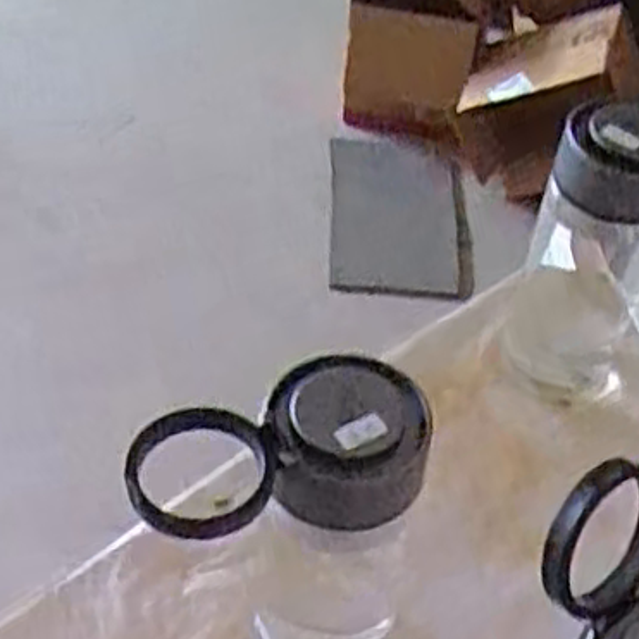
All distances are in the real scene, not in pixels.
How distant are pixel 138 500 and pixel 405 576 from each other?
0.682 feet

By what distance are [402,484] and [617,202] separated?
23.1cm

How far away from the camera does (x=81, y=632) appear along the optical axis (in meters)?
0.542

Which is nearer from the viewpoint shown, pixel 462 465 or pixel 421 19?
pixel 462 465

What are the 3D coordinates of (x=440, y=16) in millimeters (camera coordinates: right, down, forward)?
(216, -543, 1997)

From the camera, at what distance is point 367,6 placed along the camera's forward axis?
2.009 m

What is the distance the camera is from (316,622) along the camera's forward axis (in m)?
0.547

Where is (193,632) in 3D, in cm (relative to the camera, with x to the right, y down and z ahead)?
(-6.3, 15.8, 54.5)

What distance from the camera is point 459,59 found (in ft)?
6.351

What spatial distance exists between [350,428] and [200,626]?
0.608 feet

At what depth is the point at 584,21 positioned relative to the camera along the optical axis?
1929mm

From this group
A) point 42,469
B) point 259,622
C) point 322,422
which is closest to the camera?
point 322,422

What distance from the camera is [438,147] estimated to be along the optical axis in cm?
197.8

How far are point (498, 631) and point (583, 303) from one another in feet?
0.660

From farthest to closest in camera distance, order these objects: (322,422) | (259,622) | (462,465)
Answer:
1. (462,465)
2. (259,622)
3. (322,422)

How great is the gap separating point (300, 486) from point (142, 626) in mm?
175

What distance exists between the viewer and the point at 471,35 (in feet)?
6.380

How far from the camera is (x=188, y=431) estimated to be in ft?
1.412

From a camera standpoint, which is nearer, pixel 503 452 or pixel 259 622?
pixel 259 622

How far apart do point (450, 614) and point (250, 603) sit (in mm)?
104

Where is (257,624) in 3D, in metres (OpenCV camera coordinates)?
(-0.031, 0.153, 0.544)

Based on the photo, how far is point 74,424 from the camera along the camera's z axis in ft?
6.322

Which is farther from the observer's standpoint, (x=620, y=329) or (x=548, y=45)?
(x=548, y=45)
